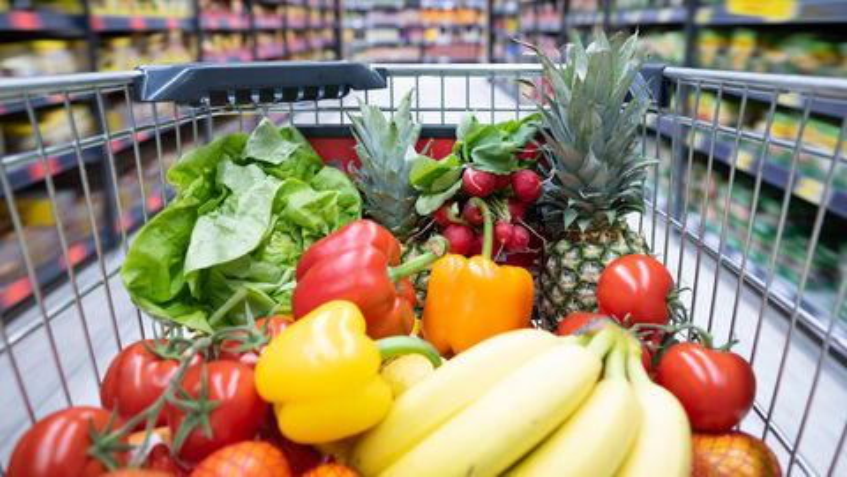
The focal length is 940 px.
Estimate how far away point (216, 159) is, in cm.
96.5
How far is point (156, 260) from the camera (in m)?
0.867
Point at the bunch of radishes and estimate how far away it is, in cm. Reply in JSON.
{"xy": [500, 205], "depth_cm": 93.7}
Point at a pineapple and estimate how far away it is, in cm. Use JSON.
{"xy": [590, 168], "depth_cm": 88.5}
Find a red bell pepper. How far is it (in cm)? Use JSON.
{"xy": [360, 276], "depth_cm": 73.3}
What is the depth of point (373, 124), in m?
0.942
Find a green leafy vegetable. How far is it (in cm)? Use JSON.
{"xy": [237, 228], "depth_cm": 88.9}
